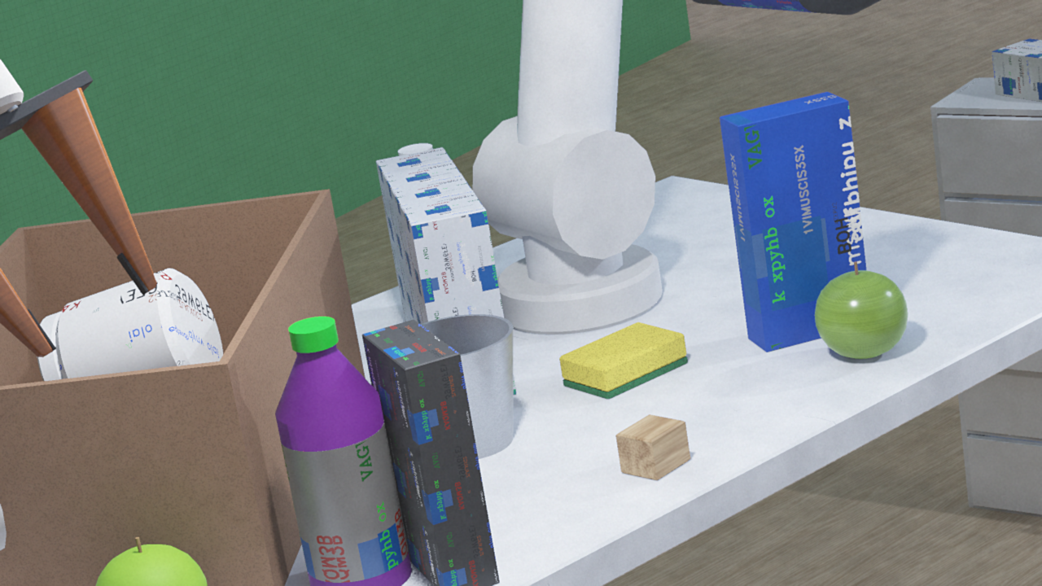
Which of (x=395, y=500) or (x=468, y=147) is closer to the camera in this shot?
(x=395, y=500)

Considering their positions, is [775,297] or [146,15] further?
[146,15]

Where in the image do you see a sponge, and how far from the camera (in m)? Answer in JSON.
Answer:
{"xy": [623, 360], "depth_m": 1.687}

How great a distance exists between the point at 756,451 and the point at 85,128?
735 millimetres

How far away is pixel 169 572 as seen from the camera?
4.488 ft

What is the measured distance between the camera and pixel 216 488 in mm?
1413

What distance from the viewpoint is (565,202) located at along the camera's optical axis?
179.4 centimetres

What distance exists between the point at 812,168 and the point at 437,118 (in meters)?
4.160

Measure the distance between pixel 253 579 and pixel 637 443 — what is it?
0.937ft

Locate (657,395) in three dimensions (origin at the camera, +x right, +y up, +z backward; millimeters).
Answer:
(105, -79, -1676)

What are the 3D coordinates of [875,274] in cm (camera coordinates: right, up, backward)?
(27.1, 1.4, -166.9)

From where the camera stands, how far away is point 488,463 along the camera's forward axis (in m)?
1.602

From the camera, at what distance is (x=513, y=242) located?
2.100 m

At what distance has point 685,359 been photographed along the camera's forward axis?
1727 millimetres

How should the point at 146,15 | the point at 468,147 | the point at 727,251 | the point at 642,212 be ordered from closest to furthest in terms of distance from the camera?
the point at 642,212, the point at 727,251, the point at 146,15, the point at 468,147

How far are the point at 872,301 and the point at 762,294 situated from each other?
0.099 metres

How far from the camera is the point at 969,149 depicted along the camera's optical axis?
3.191m

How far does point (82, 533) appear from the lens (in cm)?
143.3
